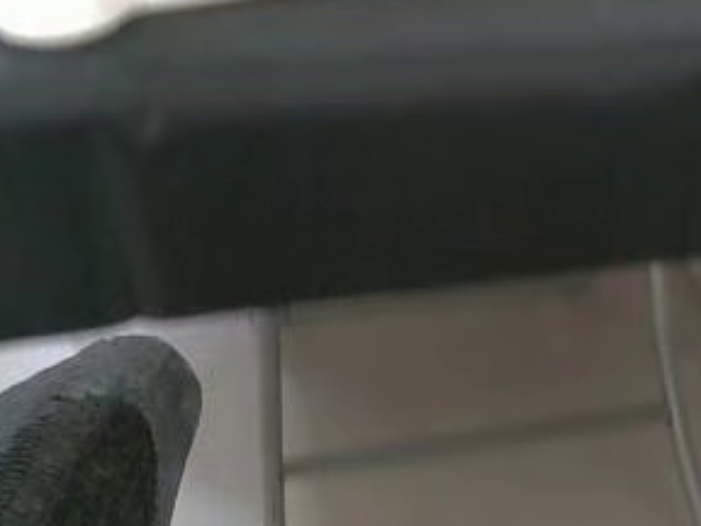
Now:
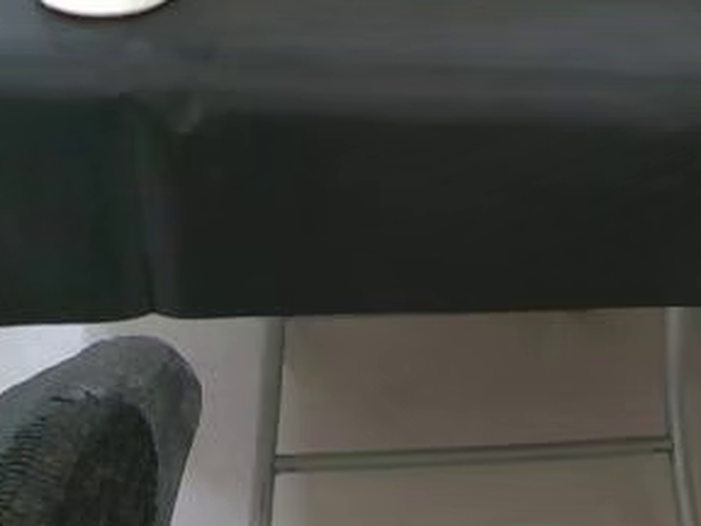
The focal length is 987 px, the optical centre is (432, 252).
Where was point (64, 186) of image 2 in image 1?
[39, 205]
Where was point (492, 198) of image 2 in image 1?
[445, 177]
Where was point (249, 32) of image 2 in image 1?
[199, 44]
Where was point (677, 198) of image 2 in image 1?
[621, 161]
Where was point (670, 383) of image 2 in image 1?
[661, 351]
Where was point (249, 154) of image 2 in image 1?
[210, 158]
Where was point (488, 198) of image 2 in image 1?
[440, 178]
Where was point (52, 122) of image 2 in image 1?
[21, 146]
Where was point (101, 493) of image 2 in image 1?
on the gripper
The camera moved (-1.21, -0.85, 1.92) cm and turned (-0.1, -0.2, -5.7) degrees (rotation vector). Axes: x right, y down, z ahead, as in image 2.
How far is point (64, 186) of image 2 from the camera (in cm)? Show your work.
In image 1: (39, 205)
Lens distortion: small
Corrected for the turn = (39, 205) rotated by (0.1, 0.2, 5.7) degrees = (50, 165)
Parallax in y = 165 − 186 = -21 px
Pixels from centre = 165 − 252 = -87 px
Depth = (focal length × move down − pixels from centre × move ahead) ÷ parallax = (987 × (-0.85) − (-87) × 1.92) ÷ (-21) = (-838.95 − (-167.04)) ÷ (-21) = -671.91 ÷ (-21) = 32.0 cm
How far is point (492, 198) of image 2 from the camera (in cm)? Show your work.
In image 1: (445, 177)
Lens distortion: small
Corrected for the turn = (445, 177) rotated by (0.1, 0.2, 5.7) degrees = (456, 177)
Parallax in x = 456 − 492 = -36 px
Pixels from centre = 456 − 432 = 24 px
Depth = (focal length × move right − pixels from centre × move ahead) ÷ parallax = (987 × (-1.21) − 24 × 1.92) ÷ (-36) = (-1194.27 − 46.08) ÷ (-36) = -1240.35 ÷ (-36) = 34.5 cm
